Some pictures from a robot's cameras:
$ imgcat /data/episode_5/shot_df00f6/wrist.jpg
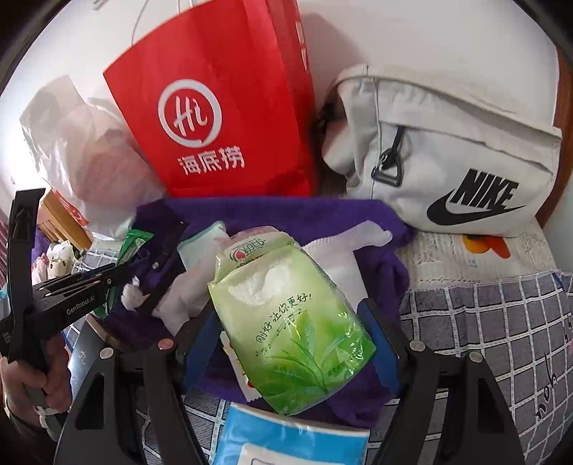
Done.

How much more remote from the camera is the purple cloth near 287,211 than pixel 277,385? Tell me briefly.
Roughly 17.6 cm farther from the camera.
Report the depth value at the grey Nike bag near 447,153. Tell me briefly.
About 15.8 cm from the camera.
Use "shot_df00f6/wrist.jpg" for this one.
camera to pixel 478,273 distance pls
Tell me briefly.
18.2 cm.
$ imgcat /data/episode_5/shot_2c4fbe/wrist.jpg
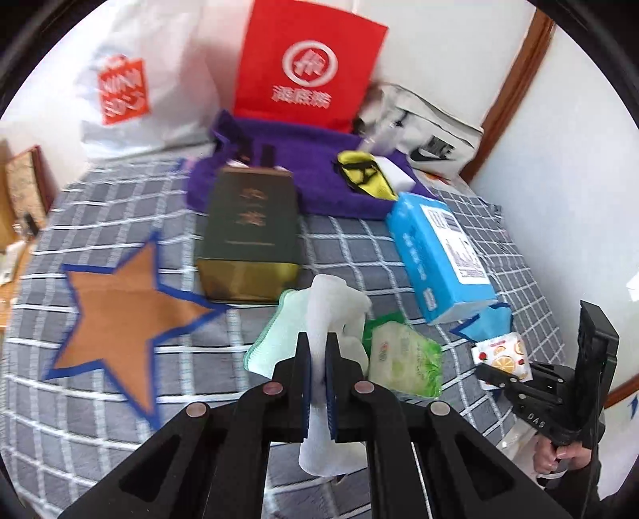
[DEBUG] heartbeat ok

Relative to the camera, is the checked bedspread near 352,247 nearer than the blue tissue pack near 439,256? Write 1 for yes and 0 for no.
0
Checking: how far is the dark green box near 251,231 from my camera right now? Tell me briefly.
Depth: 17.6 cm.
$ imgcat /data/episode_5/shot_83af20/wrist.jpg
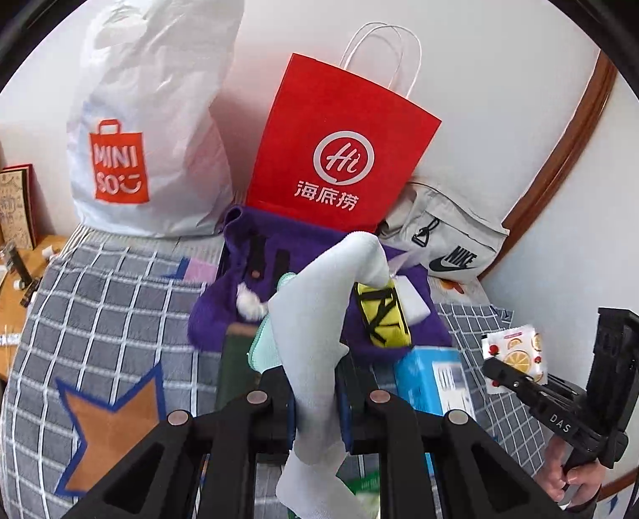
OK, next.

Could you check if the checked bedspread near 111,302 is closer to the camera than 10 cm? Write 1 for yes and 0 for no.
0
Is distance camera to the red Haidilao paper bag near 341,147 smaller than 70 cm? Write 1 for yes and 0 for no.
1
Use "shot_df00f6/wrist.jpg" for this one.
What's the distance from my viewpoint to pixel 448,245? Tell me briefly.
Somewhere near 21.5 cm.
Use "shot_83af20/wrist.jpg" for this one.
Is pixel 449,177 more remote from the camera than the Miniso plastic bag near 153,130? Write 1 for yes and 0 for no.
1
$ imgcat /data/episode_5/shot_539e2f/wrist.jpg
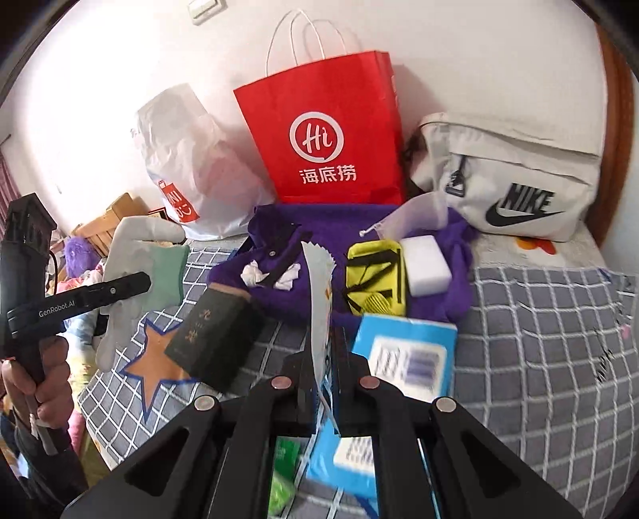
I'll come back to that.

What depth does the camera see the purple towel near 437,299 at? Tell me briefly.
Estimated at 26.7 cm.
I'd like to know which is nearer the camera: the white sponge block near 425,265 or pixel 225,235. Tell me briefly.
The white sponge block near 425,265 is in front.
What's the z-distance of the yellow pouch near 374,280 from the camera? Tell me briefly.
The depth is 29.2 cm.
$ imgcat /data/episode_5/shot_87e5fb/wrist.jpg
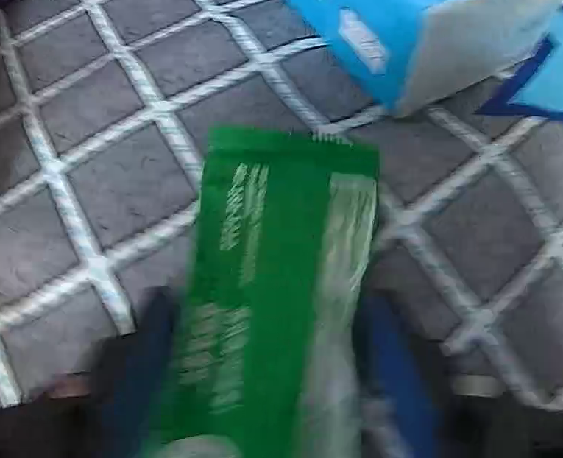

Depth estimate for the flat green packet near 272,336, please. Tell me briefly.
11.3 cm.
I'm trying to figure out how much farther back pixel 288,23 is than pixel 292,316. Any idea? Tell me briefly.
About 5.7 cm.
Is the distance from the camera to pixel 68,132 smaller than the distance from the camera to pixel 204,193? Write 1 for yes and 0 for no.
0
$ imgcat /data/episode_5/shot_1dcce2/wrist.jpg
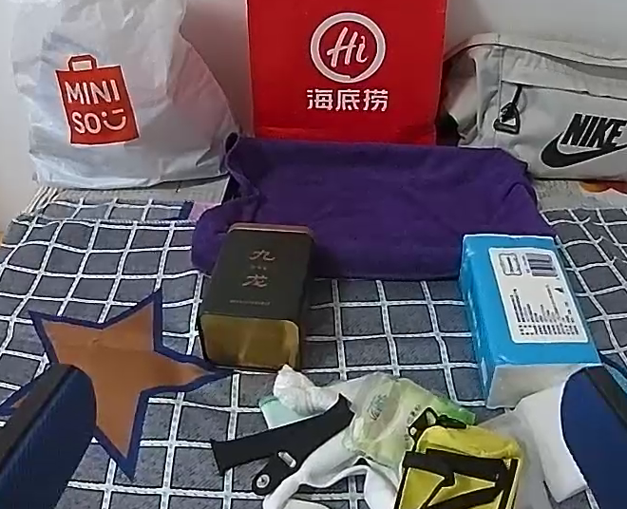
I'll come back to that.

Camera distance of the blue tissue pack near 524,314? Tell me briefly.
That's 44.1 cm.
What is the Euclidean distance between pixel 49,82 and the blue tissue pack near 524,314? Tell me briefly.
That's roughly 54.0 cm.
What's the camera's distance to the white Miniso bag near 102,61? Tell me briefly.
55.2 cm or so.
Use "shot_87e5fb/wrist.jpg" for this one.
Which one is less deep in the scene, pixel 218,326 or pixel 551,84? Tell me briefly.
The nearer one is pixel 218,326.
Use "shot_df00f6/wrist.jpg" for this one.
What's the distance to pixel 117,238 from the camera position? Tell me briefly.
The camera is 30.4 cm from pixel 117,238.
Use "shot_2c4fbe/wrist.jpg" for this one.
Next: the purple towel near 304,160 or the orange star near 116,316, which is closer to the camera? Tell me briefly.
That would be the orange star.
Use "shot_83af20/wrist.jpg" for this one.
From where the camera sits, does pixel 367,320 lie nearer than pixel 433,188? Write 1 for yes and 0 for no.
1
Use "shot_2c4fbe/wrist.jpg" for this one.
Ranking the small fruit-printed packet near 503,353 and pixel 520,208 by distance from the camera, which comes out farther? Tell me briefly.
Pixel 520,208 is more distant.
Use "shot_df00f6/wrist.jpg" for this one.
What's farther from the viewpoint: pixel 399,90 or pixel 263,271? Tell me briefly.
Pixel 399,90 lies farther out.
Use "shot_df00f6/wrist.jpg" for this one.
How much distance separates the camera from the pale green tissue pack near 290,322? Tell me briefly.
Approximately 8.7 cm.
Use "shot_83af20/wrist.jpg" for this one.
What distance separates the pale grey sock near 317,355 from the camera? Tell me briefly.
It's about 9.2 cm away.
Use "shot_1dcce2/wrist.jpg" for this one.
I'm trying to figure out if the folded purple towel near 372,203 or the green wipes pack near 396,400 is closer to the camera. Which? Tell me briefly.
The green wipes pack, I think.
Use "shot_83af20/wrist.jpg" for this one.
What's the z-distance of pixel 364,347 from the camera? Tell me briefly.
It's about 28.2 cm away.
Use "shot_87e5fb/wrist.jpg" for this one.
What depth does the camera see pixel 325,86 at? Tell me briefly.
I'd estimate 15.9 cm.
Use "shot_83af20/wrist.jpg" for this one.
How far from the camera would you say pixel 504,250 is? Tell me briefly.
Estimated at 66.5 cm.
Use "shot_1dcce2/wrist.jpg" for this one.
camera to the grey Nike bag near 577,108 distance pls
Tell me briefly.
The grey Nike bag near 577,108 sits about 66.3 cm away.
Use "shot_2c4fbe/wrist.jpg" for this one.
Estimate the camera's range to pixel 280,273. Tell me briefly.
About 17.9 cm from the camera.
